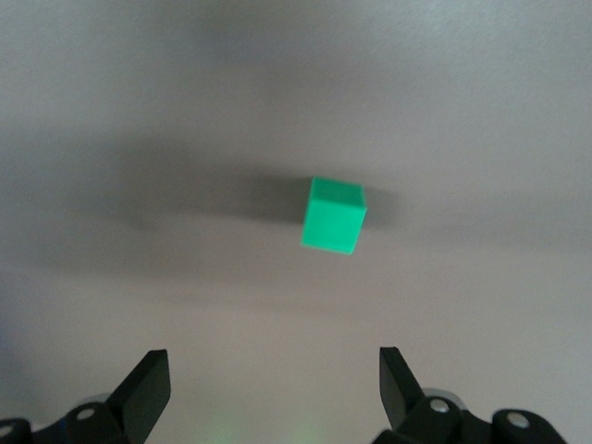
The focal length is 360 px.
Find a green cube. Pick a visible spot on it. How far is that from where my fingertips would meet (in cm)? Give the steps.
Where the fingertips would meet: at (274, 353), depth ≈ 16.4 cm
Green cube: at (333, 215), depth ≈ 22.9 cm
Ahead = object depth − fingertip depth = 22.9 − 16.4 = 6.5 cm
Right of the fingertips ≈ 3.3 cm
Down from the fingertips ≈ -6.5 cm
Straight-line distance = √(ahead² + right² + down²) = √(6.5² + 3.3² + (-6.5)²) = 9.8 cm
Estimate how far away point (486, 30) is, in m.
0.191
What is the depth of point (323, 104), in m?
0.220
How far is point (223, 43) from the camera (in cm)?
20.6
